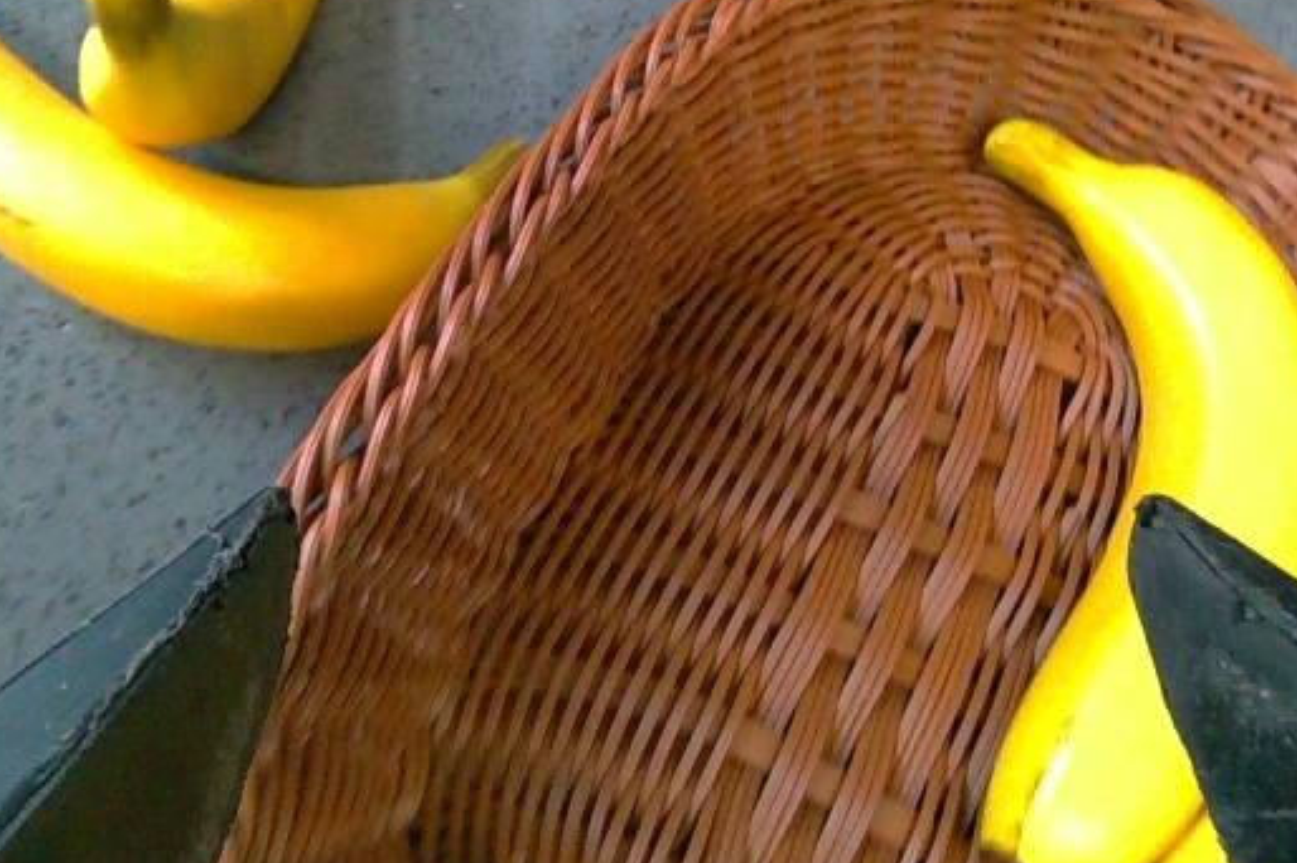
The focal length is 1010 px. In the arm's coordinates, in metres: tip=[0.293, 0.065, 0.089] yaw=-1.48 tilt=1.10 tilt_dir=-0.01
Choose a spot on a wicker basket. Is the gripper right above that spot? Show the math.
Wicker basket: pixel (712, 493)
Going straight down, the gripper lands at: (544, 728)
Gap right in the image ≈ 0.036 m
Gap up in the image ≈ 0.052 m
Image right, in the arm's axes = (cos(yaw), sin(yaw)) = (cos(-1.48), sin(-1.48)) = (0.091, -0.996)
Image up, in the arm's axes = (-sin(yaw), cos(yaw)) = (0.996, 0.091)
Move = gap right × image right + gap up × image up = 0.036 × (0.091, -0.996) + 0.052 × (0.996, 0.091) = (0.055, -0.031) m
Goal = tip + move = (0.293, 0.065) + (0.055, -0.031) = (0.348, 0.034) m
Length of the move = √(0.055² + (-0.031)²) = 0.063 m
Lined up (within 0.02 m)? 0.063 ≥ 0.02, so no
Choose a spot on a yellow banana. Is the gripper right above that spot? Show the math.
Yellow banana: pixel (1093, 788)
Going straight down, the gripper lands at: (544, 728)
Gap right in the image ≈ 0.101 m
Gap up in the image ≈ -0.011 m
Image right, in the arm's axes = (cos(yaw), sin(yaw)) = (cos(-1.48), sin(-1.48)) = (0.091, -0.996)
Image up, in the arm's axes = (-sin(yaw), cos(yaw)) = (0.996, 0.091)
Move = gap right × image right + gap up × image up = 0.101 × (0.091, -0.996) + (-0.011) × (0.996, 0.091) = (-0.002, -0.102) m
Goal = tip + move = (0.293, 0.065) + (-0.002, -0.102) = (0.291, -0.037) m
Length of the move = √((-0.002)² + (-0.102)²) = 0.102 m
Lined up (within 0.02 m)? 0.102 ≥ 0.02, so no
